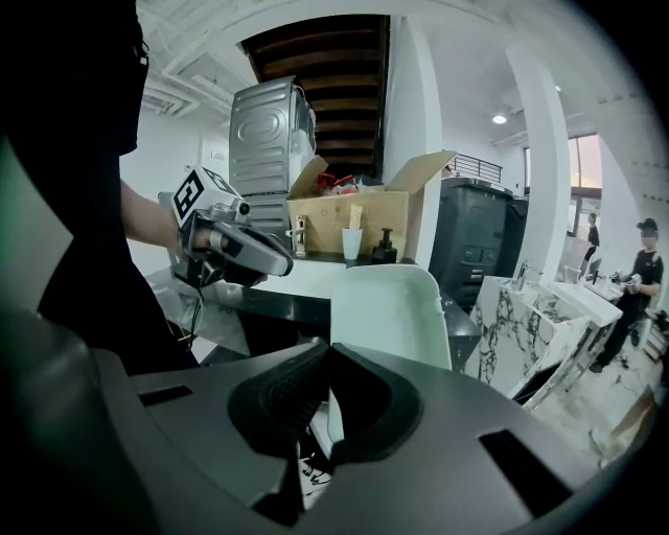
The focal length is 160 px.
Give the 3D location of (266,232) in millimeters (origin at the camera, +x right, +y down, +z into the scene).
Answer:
(-457, -226, 1000)

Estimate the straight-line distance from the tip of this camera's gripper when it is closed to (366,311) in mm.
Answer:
38

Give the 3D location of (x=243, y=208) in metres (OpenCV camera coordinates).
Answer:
(-0.138, -0.087, 0.212)

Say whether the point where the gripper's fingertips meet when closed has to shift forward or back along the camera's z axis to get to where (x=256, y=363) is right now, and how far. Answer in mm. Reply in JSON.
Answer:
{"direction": "back", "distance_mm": 38}

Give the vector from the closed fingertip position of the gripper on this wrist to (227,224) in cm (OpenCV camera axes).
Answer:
(-13.4, -10.8, 7.5)

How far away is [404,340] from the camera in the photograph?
0.12 m

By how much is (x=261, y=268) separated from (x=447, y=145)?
661.9 cm

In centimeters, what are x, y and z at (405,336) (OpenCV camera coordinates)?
(6.0, 6.0, 12.1)

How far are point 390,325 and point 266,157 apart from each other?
1.12 meters

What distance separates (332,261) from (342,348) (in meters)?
0.53

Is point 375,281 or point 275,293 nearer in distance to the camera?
point 375,281

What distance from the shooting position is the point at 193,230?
0.537 feet

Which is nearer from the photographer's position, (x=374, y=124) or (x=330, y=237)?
(x=330, y=237)

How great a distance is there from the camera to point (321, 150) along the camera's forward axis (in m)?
1.88

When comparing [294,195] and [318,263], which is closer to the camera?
[318,263]

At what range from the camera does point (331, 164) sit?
6.733 ft

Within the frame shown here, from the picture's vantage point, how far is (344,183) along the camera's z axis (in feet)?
2.27

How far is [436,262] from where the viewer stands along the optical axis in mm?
1004

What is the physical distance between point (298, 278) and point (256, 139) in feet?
3.23

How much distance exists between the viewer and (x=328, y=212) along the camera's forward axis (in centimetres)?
65.0

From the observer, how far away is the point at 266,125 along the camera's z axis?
2.478 feet

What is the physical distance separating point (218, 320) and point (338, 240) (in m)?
0.54

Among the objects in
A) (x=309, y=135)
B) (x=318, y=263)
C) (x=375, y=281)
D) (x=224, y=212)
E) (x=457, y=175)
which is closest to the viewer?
(x=375, y=281)

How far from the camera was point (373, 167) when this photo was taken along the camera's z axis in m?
2.09

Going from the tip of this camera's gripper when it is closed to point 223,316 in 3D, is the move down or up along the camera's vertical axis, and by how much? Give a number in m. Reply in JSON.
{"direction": "down", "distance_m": 0.060}

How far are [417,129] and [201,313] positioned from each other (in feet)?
4.46

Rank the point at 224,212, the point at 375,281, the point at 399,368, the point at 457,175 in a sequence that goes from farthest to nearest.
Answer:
the point at 457,175
the point at 224,212
the point at 375,281
the point at 399,368
